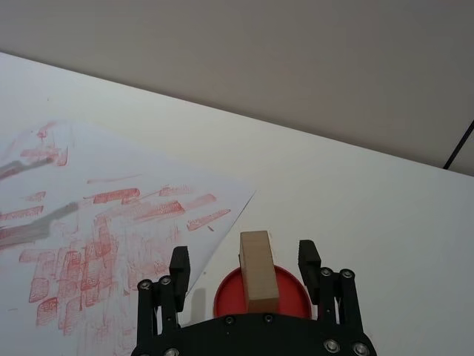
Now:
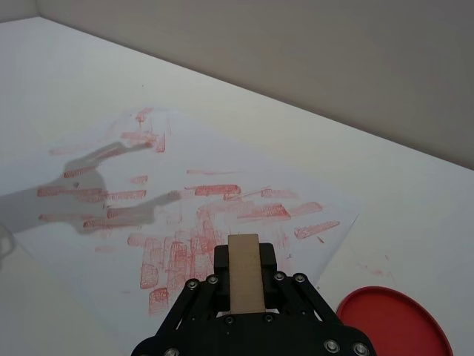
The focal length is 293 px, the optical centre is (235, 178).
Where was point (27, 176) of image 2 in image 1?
out of view
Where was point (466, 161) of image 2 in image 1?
[348, 139]
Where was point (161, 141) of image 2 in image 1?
[63, 154]
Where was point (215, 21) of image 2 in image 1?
[111, 28]
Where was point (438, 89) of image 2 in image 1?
[312, 78]
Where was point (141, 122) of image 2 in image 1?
[43, 137]
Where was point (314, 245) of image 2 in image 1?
[204, 235]
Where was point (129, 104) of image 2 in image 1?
[32, 120]
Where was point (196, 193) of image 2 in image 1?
[95, 202]
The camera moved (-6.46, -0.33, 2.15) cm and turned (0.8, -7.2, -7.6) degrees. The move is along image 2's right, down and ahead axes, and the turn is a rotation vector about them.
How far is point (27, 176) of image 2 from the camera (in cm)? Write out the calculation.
Same point in image 1: out of view, so can't triangulate
Estimated depth ≈ 27.9 cm
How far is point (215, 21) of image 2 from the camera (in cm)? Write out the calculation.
Same point in image 1: (111, 28)
Lens distortion: small
Corrected for the turn = (111, 28) rotated by (-0.8, 7.2, 7.6) degrees = (172, 27)
Disparity in x = 172 - 215 = -43 px
Pixels from centre = 172 - 235 = -63 px
Depth = (focal length × move right - pixels from centre × move ahead) / disparity = (293 × (-6.46) - (-63) × 2.15) / (-43) = (-1892.78 - (-135.45)) / (-43) = -1757.33 / (-43) = 40.9 cm
